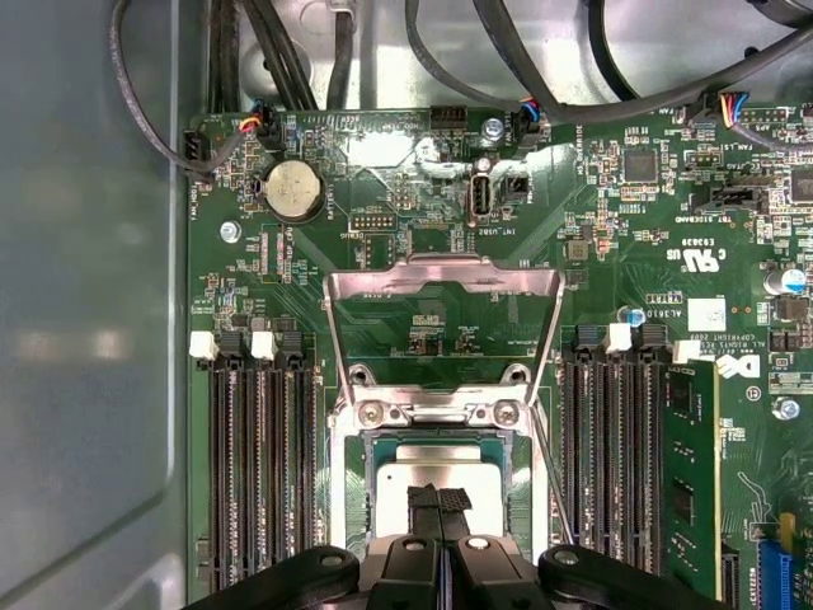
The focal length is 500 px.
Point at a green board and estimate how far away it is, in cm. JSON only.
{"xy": [605, 212], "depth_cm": 17.7}
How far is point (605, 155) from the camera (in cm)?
17.8
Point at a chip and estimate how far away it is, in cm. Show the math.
Pixel: (639, 159)
Edge pixels: (624, 165), (657, 165)
Size in pixels = 657 - 624 = 33 px
Actual size ≈ 1.2 cm
Depth = focal length * actual size / size in pixels = 500 * 1.2 / 33 = 18.2 cm
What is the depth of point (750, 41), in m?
0.19
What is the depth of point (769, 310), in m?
0.17
